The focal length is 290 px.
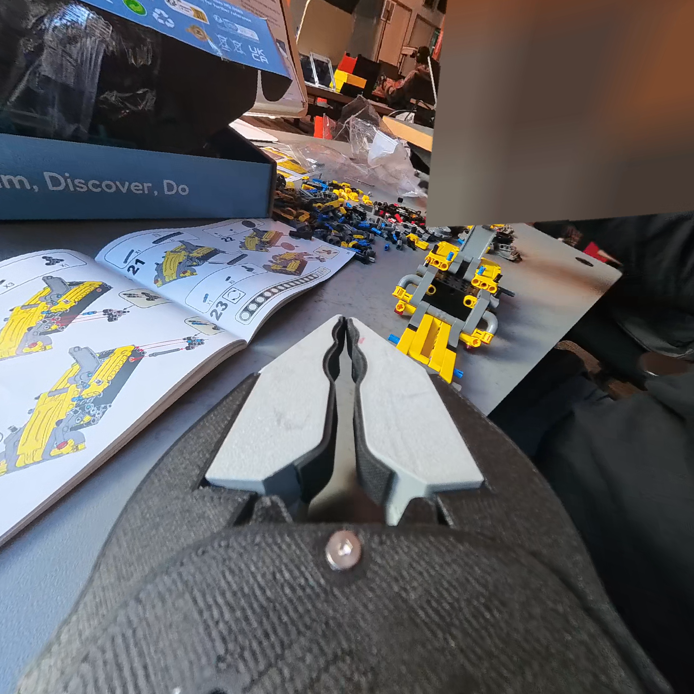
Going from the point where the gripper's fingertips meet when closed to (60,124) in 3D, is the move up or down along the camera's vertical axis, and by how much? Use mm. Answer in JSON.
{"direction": "up", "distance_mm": 130}

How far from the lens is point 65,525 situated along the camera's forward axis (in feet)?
0.332

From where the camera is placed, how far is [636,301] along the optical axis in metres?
0.783

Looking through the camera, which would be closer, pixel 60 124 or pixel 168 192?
pixel 60 124

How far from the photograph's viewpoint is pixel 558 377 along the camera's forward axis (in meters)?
0.376

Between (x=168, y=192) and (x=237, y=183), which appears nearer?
(x=168, y=192)

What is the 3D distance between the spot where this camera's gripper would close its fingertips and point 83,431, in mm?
121

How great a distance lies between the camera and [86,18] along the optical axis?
0.511ft

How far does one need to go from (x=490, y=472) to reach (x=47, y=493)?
0.143m

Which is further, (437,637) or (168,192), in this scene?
(168,192)

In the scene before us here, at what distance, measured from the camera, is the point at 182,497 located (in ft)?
0.201

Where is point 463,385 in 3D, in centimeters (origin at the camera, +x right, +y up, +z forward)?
(8.4, -2.8, 21.1)

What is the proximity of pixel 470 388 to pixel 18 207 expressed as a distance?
1.127 feet

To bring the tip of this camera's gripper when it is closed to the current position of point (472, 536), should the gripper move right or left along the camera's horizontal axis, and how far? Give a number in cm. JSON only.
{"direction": "right", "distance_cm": 2.3}

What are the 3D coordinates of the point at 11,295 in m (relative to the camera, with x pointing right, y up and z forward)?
(-0.169, 0.026, 0.147)

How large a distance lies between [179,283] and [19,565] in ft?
0.497

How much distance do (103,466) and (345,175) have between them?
1.841 feet

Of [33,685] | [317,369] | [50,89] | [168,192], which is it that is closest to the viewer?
[33,685]

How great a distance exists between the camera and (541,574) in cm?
4.9

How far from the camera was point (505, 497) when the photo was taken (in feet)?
0.201

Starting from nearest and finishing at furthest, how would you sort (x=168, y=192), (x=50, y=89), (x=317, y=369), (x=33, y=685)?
1. (x=33, y=685)
2. (x=317, y=369)
3. (x=50, y=89)
4. (x=168, y=192)

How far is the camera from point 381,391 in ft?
0.292

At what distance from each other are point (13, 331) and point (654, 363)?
641 mm

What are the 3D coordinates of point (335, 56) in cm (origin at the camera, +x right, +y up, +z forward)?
(-7.0, 177.9, 178.3)

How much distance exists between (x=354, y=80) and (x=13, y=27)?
2.660 meters

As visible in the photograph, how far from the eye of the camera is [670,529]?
176 mm

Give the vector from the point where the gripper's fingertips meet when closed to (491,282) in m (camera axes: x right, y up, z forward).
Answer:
(0.136, 0.046, 0.121)
